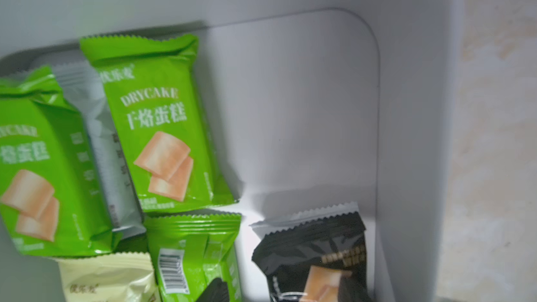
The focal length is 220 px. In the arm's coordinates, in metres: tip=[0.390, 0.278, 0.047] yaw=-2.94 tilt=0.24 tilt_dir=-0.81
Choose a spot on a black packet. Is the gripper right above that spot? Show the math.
Black packet: at (306, 256)
Going straight down, the gripper lands at: (285, 277)
Gap right in the picture ≈ 0.009 m
Gap up in the picture ≈ 0.011 m
Picture right, in the arm's axes = (cos(yaw), sin(yaw)) = (cos(-2.94), sin(-2.94)) = (-0.980, -0.200)
Picture up, in the arm's axes = (-sin(yaw), cos(yaw)) = (0.200, -0.980)
Move = gap right · picture right + gap up · picture up = 0.009 · (-0.980, -0.200) + 0.011 · (0.200, -0.980) = (-0.007, -0.013) m
New position = tip + move = (0.390, 0.278) + (-0.007, -0.013) = (0.383, 0.265) m
Length of the move = √((-0.007)² + (-0.013)²) = 0.015 m
Lined up (within 0.02 m)? 0.015 < 0.02, so yes
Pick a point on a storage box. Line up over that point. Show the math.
Storage box: at (330, 34)
Going straight down, the gripper lands at: (285, 277)
Gap right in the picture ≈ 0.016 m
Gap up in the picture ≈ 0.097 m
Picture right, in the arm's axes = (cos(yaw), sin(yaw)) = (cos(-2.94), sin(-2.94)) = (-0.980, -0.200)
Picture up, in the arm's axes = (-sin(yaw), cos(yaw)) = (0.200, -0.980)
Move = gap right · picture right + gap up · picture up = 0.016 · (-0.980, -0.200) + 0.097 · (0.200, -0.980) = (0.004, -0.098) m
New position = tip + move = (0.390, 0.278) + (0.004, -0.098) = (0.394, 0.180) m
Length of the move = √(0.004² + (-0.098)²) = 0.098 m
Lined up before the move (within 0.02 m)? 0.098 ≥ 0.02, so no
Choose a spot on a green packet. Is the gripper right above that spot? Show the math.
Green packet: at (144, 68)
Going straight down, the gripper lands at: (285, 277)
Gap right in the picture ≈ -0.059 m
Gap up in the picture ≈ 0.082 m
Picture right, in the arm's axes = (cos(yaw), sin(yaw)) = (cos(-2.94), sin(-2.94)) = (-0.980, -0.200)
Picture up, in the arm's axes = (-sin(yaw), cos(yaw)) = (0.200, -0.980)
Move = gap right · picture right + gap up · picture up = -0.059 · (-0.980, -0.200) + 0.082 · (0.200, -0.980) = (0.074, -0.069) m
New position = tip + move = (0.390, 0.278) + (0.074, -0.069) = (0.464, 0.209) m
Length of the move = √(0.074² + (-0.069)²) = 0.101 m
Lined up (within 0.02 m)? 0.101 ≥ 0.02, so no
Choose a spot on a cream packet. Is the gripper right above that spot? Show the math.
Cream packet: at (109, 286)
Going straight down, the gripper lands at: (285, 277)
Gap right in the picture ≈ -0.087 m
Gap up in the picture ≈ -0.013 m
Picture right, in the arm's axes = (cos(yaw), sin(yaw)) = (cos(-2.94), sin(-2.94)) = (-0.980, -0.200)
Picture up, in the arm's axes = (-sin(yaw), cos(yaw)) = (0.200, -0.980)
Move = gap right · picture right + gap up · picture up = -0.087 · (-0.980, -0.200) + (-0.013) · (0.200, -0.980) = (0.083, 0.030) m
New position = tip + move = (0.390, 0.278) + (0.083, 0.030) = (0.473, 0.308) m
Length of the move = √(0.083² + 0.030²) = 0.088 m
Lined up (within 0.02 m)? 0.088 ≥ 0.02, so no
